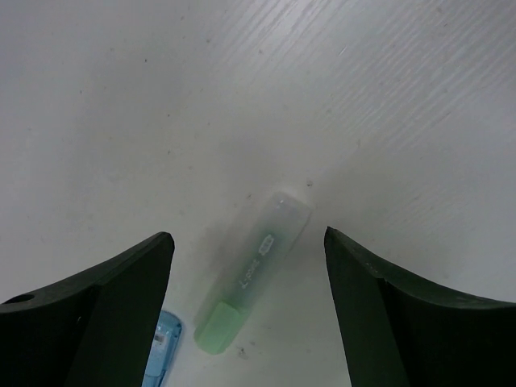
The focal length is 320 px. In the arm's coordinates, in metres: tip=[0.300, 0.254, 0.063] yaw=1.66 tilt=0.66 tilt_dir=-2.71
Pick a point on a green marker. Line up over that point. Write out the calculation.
Green marker: at (251, 273)
Going straight down, the gripper lands at: (267, 213)
Offset right in the picture ≈ -0.009 m
Offset up in the picture ≈ -0.038 m
Picture right, in the arm's axes = (cos(yaw), sin(yaw)) = (cos(1.66), sin(1.66)) = (-0.089, 0.996)
Picture up, in the arm's axes = (-sin(yaw), cos(yaw)) = (-0.996, -0.089)
Move = offset right × picture right + offset up × picture up = -0.009 × (-0.089, 0.996) + (-0.038) × (-0.996, -0.089) = (0.039, -0.006) m
Target = tip + move = (0.300, 0.254) + (0.039, -0.006) = (0.339, 0.248) m
Length of the move = √(0.039² + (-0.006)²) = 0.039 m
Lined up before moving (within 0.02 m)? 0.039 ≥ 0.02, so no
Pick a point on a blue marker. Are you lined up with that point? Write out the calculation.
Blue marker: at (162, 355)
Going straight down, the gripper lands at: (267, 213)
Offset right in the picture ≈ -0.073 m
Offset up in the picture ≈ -0.105 m
Picture right, in the arm's axes = (cos(yaw), sin(yaw)) = (cos(1.66), sin(1.66)) = (-0.089, 0.996)
Picture up, in the arm's axes = (-sin(yaw), cos(yaw)) = (-0.996, -0.089)
Move = offset right × picture right + offset up × picture up = -0.073 × (-0.089, 0.996) + (-0.105) × (-0.996, -0.089) = (0.111, -0.063) m
Target = tip + move = (0.300, 0.254) + (0.111, -0.063) = (0.411, 0.191) m
Length of the move = √(0.111² + (-0.063)²) = 0.128 m
Lined up (within 0.02 m)? 0.128 ≥ 0.02, so no
